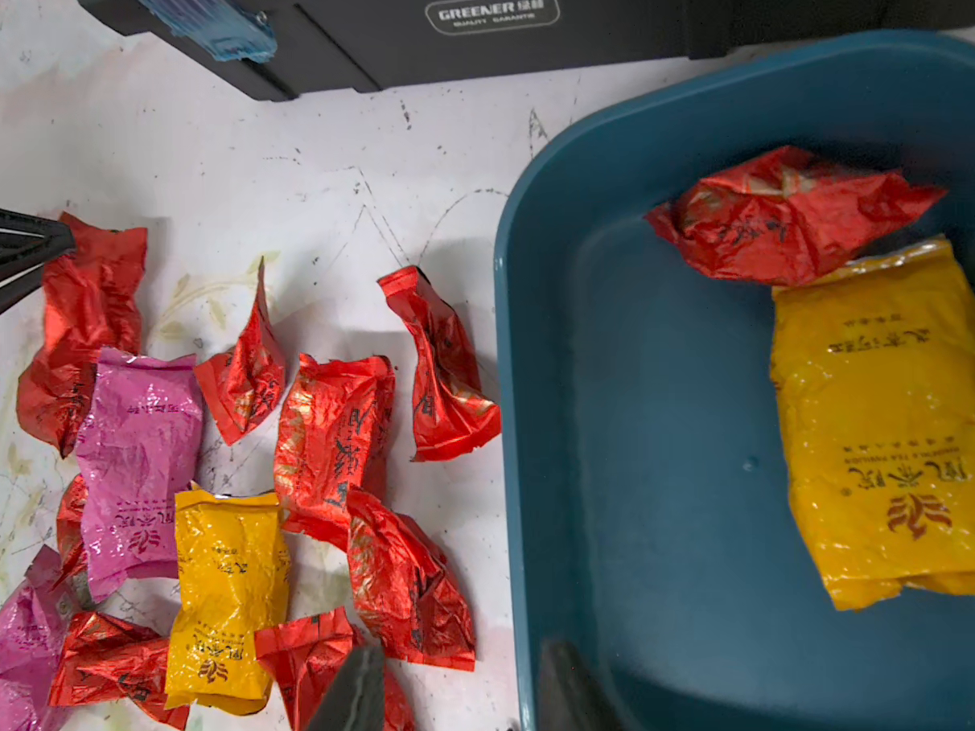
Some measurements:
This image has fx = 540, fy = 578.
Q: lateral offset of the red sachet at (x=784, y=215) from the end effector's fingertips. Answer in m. Maybe 0.114m right.
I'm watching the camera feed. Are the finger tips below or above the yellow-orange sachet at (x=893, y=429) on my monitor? In the camera image, the finger tips are below the yellow-orange sachet at (x=893, y=429).
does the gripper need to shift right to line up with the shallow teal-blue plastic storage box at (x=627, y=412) yes
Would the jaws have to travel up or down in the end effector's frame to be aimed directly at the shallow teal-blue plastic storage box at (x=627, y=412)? Move the gripper down.
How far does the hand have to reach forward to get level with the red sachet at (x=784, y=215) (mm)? It's 129mm.
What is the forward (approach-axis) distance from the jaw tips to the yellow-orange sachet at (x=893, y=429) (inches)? 3.4in.
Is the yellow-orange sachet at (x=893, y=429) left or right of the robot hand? Right, no doubt.
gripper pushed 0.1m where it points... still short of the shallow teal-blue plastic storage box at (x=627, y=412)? yes
